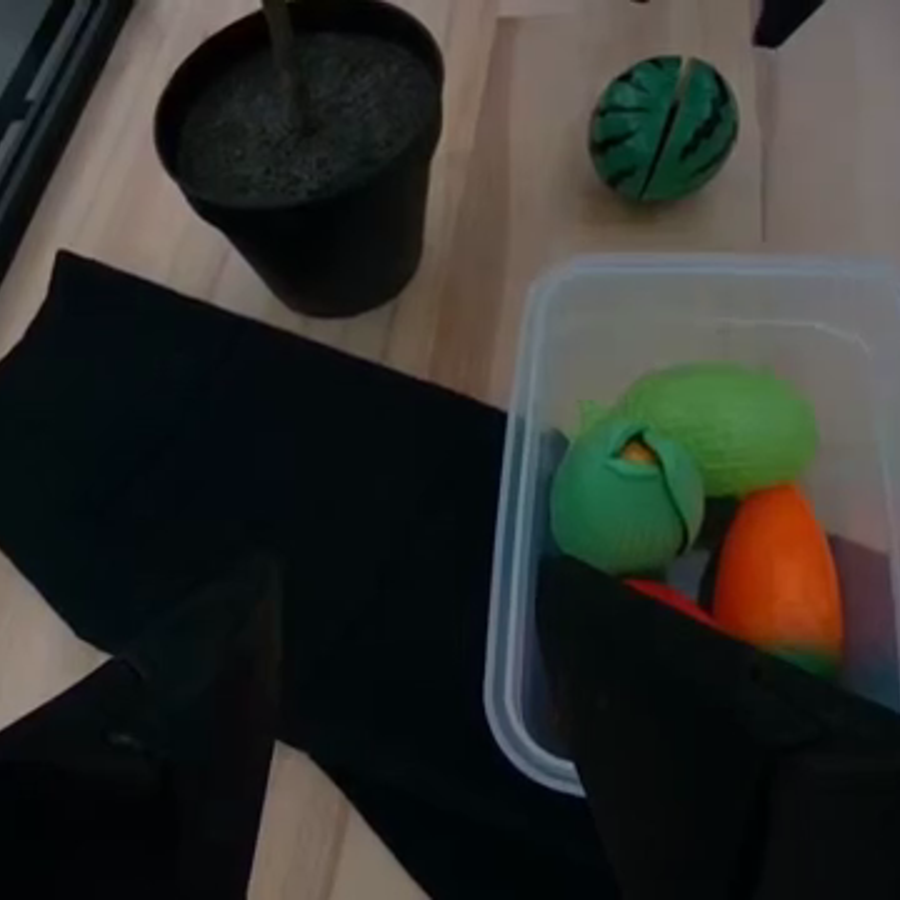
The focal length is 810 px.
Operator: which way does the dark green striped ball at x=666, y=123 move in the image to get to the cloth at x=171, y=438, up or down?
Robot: Down.
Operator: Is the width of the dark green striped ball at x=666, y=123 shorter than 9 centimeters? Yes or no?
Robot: Yes.
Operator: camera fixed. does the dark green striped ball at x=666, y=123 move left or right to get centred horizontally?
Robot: Left.
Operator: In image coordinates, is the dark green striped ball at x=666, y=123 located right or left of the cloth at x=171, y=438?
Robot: Right.
